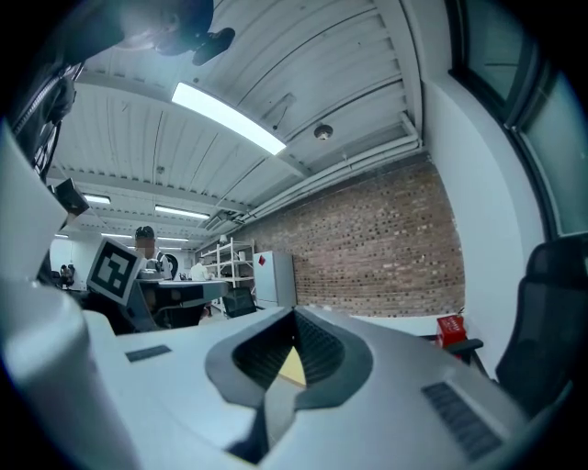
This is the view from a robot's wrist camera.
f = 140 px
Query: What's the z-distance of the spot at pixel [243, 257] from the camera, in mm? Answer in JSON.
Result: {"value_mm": 3110}
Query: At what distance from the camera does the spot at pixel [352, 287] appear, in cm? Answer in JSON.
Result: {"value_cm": 185.7}
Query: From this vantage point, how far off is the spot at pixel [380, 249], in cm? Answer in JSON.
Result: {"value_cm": 167.9}
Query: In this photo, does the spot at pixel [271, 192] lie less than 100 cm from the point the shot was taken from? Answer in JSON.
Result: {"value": false}
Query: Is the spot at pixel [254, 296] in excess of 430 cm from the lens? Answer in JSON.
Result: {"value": false}
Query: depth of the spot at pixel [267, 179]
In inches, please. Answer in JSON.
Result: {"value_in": 95.0}
